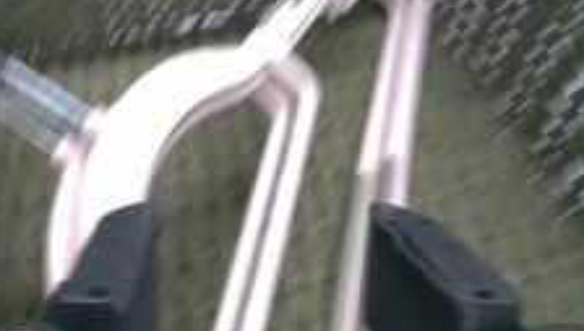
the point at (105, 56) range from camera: 29.6 cm.
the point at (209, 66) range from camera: 20.0 cm.
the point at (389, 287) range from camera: 9.6 cm.
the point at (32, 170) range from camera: 25.0 cm.
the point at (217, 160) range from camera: 26.7 cm.
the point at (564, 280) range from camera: 25.3 cm.
